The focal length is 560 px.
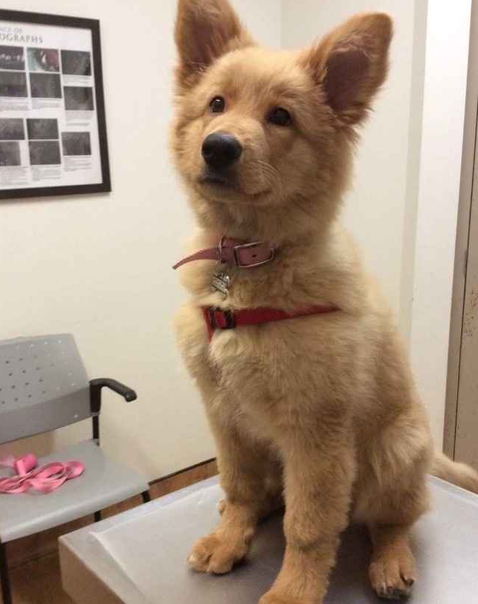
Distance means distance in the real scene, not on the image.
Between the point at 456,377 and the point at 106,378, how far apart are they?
1.58 meters

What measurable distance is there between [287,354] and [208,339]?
191 millimetres

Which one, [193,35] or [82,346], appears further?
[82,346]

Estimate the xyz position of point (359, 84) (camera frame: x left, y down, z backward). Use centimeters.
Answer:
(-23, -42, -109)

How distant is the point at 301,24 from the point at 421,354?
1726 mm

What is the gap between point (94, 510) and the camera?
2.00 m

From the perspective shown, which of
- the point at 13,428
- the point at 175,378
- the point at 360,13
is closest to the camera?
the point at 360,13

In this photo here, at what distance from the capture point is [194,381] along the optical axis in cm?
123

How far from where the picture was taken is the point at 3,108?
2.24 metres

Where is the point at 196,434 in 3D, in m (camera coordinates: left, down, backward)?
(0.22, 0.70, -2.97)

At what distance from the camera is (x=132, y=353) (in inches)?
106

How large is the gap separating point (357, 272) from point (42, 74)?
69.2 inches

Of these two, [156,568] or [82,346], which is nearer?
[156,568]

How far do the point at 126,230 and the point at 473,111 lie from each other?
158cm

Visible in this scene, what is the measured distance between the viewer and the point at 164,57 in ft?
8.48

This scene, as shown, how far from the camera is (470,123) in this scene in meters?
2.34

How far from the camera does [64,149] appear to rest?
94.5 inches

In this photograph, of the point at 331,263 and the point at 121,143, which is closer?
the point at 331,263

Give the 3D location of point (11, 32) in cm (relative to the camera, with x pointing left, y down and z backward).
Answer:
(88, -104, -219)

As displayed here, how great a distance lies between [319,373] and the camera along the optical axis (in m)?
1.02

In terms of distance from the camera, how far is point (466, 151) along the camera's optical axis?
2.37 metres

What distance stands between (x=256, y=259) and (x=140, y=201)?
1.65m

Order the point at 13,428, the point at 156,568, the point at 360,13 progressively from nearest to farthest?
1. the point at 360,13
2. the point at 156,568
3. the point at 13,428
